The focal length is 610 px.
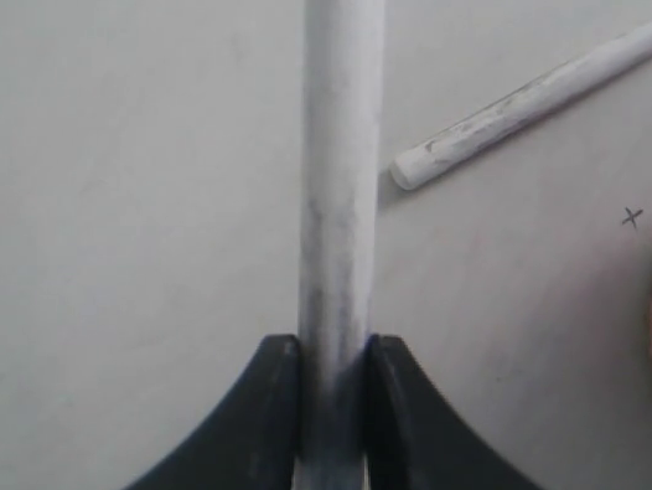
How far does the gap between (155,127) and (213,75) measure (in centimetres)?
3.3

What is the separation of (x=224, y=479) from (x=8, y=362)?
221mm

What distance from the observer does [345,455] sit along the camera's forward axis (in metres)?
0.111

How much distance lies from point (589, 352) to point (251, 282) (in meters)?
0.140

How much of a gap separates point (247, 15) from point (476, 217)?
12.9 cm

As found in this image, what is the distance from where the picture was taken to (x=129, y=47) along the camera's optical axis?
0.848ft

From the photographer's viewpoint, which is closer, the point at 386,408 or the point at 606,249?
the point at 386,408

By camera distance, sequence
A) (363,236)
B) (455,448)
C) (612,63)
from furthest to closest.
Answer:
(612,63) > (363,236) > (455,448)

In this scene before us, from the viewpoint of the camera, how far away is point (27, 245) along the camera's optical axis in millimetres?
258

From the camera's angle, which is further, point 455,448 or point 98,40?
point 98,40

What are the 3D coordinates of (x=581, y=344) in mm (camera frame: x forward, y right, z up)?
(248, 103, -40)

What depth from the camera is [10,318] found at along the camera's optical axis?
0.257 m

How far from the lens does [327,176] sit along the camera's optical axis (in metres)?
0.106

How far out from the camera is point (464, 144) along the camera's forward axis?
23.9 centimetres

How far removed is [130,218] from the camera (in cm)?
25.6

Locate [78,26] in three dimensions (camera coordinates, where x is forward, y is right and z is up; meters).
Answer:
(0.260, -0.105, 0.093)

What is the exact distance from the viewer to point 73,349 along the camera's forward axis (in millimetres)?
255

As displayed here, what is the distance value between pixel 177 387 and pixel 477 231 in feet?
0.454

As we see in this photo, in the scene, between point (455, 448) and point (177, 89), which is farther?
point (177, 89)

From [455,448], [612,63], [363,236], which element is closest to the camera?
[455,448]

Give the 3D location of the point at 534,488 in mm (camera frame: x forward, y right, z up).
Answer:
(71, 24, -28)

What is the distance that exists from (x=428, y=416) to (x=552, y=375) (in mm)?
180

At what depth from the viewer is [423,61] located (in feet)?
0.830
